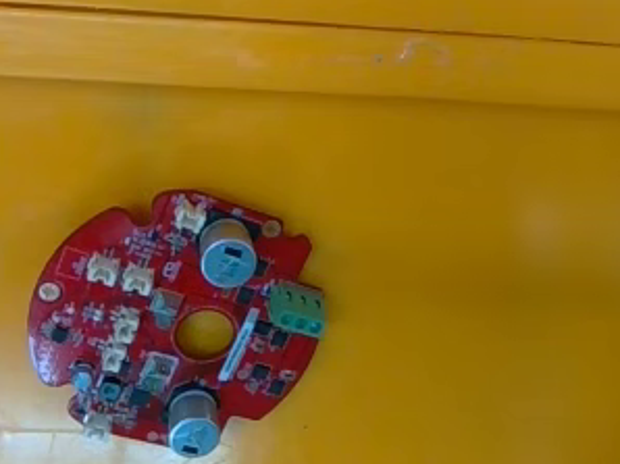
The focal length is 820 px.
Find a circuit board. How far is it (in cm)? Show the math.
Location: (111, 308)
Endpoints: (29, 349), (301, 286)
Size in pixels = sqrt((301 - 29)^2 + (349 - 286)^2) = 279 px
Physical size: about 8.7 cm
Distance = focal length * physical size / size in pixels = 820 * 8.7 / 279 = 25.6 cm
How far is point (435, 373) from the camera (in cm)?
28.4
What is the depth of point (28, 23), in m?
0.175
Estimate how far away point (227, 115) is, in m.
0.249
